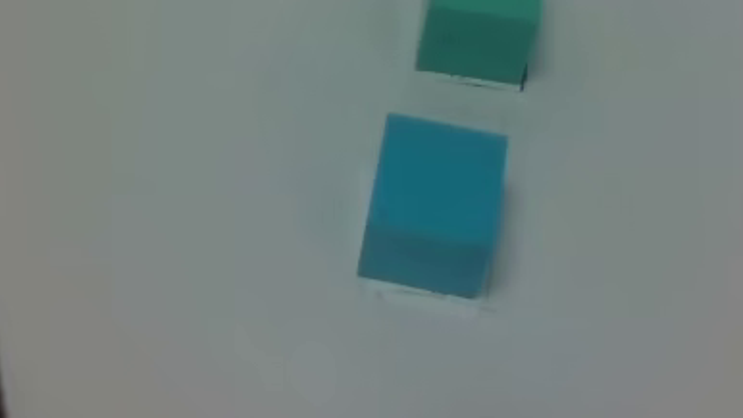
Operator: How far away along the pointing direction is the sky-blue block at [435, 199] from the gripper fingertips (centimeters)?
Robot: Approx. 21.3 centimeters.
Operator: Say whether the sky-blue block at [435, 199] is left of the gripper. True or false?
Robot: False.
